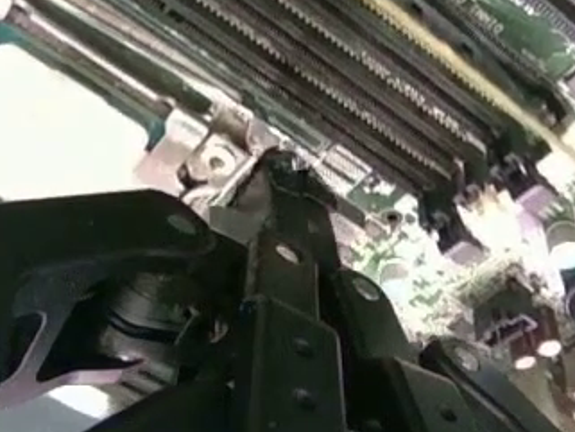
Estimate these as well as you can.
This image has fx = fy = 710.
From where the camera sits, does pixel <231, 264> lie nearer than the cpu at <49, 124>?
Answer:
yep
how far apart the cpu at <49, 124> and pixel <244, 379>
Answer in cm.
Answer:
It comes to 9.9 cm.
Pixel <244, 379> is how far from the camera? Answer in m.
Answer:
It's 0.082 m away.
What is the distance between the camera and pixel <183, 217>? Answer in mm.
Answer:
Estimated at 114 mm.
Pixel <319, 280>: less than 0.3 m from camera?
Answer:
yep
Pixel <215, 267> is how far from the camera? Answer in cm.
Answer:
Maybe 11.8 cm.
